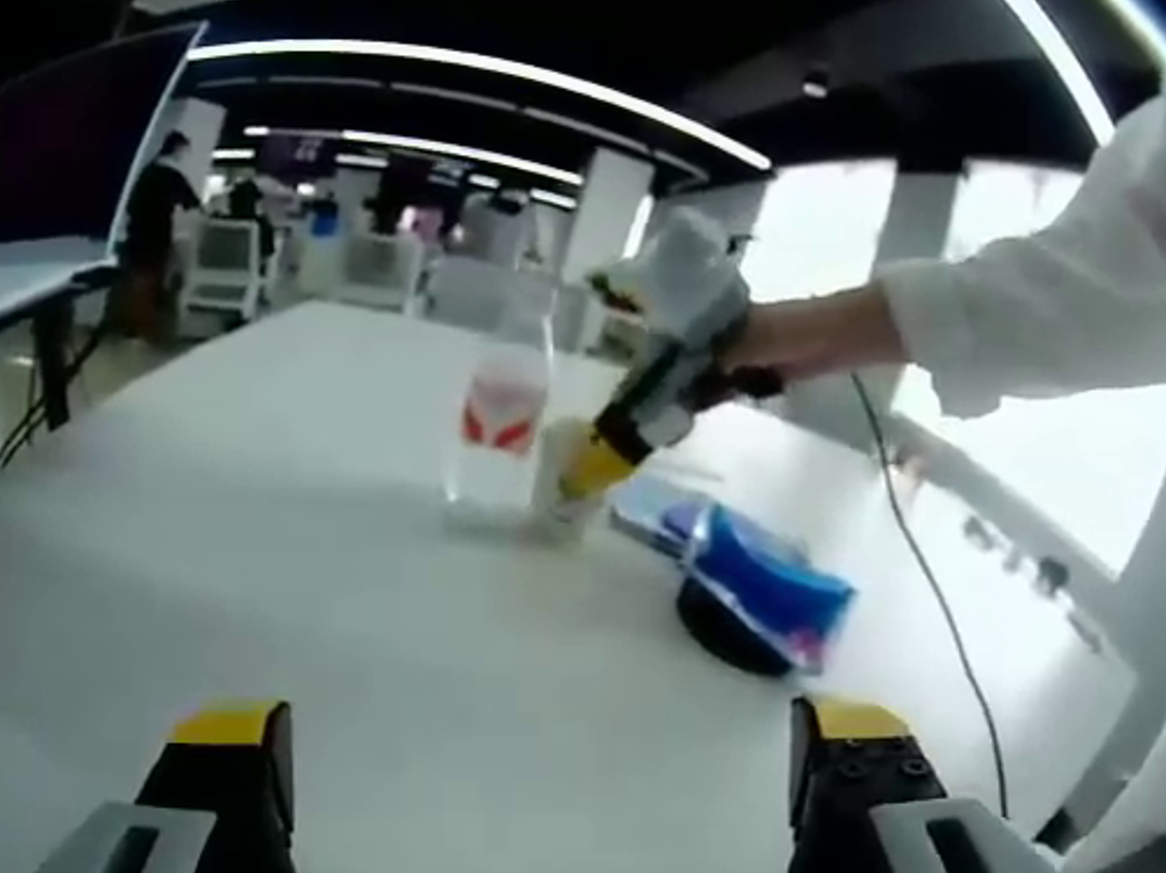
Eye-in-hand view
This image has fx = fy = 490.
the bottle at (491, 470) width:
51 mm
depth reading for the bottle at (491, 470):
343 mm
